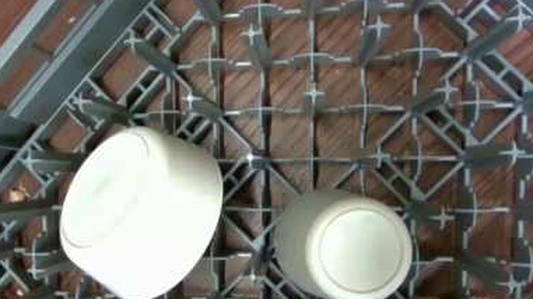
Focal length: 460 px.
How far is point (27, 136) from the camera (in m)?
0.381
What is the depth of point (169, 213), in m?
0.266
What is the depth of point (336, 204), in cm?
24.7
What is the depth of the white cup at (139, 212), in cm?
28.8
